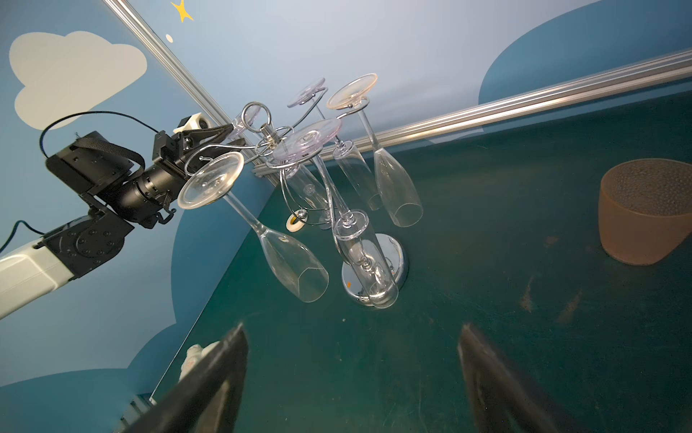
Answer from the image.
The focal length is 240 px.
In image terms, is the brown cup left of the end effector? Nope.
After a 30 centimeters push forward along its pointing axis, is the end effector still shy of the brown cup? Nope.
